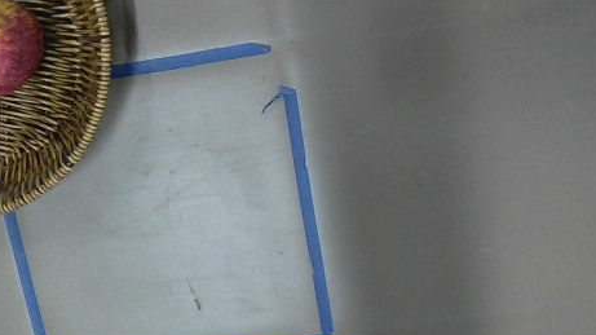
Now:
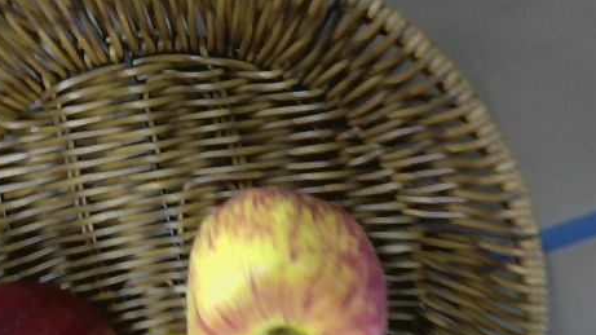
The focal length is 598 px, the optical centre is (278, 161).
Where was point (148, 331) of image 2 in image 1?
out of view
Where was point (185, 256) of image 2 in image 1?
out of view
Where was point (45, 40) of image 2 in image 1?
out of view
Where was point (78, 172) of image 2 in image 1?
out of view
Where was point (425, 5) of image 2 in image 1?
out of view
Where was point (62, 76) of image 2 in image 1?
out of view
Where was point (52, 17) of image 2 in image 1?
out of view
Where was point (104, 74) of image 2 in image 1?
out of view
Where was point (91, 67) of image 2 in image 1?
out of view
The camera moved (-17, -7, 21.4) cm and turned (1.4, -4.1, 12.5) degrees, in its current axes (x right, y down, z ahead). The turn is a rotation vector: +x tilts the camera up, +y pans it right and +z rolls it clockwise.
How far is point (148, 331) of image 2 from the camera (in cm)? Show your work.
In image 1: out of view, so can't triangulate
Depth ≈ 22.5 cm
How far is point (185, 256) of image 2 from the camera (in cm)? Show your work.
In image 1: out of view, so can't triangulate
Depth ≈ 22.4 cm
